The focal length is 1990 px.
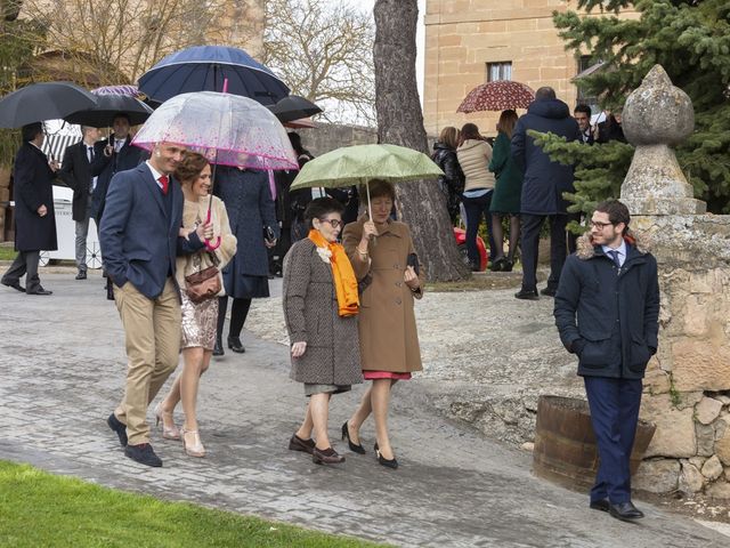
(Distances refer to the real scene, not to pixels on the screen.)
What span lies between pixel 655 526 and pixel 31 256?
420 inches

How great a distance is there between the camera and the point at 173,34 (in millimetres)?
42759

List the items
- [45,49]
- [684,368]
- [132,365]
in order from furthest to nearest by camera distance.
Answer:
1. [45,49]
2. [684,368]
3. [132,365]

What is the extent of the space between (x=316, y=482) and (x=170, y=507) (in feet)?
5.76

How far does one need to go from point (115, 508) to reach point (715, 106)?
319 inches

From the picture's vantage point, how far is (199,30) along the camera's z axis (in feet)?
140

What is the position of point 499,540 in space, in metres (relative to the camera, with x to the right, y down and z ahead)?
(0.70, 1.38, 10.35)

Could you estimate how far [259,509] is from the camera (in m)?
10.2

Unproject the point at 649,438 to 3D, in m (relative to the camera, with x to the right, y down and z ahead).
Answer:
(1.91, 1.11, 13.38)

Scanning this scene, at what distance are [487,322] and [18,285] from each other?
5837 millimetres

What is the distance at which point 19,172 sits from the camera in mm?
21156

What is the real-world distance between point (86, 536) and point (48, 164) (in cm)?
1271

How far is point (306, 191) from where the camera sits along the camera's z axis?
23872 mm

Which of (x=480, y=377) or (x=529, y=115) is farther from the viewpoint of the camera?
(x=529, y=115)

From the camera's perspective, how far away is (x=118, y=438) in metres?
11.9

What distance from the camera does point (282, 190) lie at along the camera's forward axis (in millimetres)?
23120

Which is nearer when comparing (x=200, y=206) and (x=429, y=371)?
(x=200, y=206)

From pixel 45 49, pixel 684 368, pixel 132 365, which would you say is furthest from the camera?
pixel 45 49

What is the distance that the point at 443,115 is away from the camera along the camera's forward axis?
52731mm

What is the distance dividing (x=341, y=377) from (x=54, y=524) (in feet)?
10.3

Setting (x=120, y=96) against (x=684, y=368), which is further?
(x=120, y=96)

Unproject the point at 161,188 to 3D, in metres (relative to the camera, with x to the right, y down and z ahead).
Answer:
(-1.16, -0.49, 11.40)

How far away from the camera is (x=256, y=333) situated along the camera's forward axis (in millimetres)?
18498
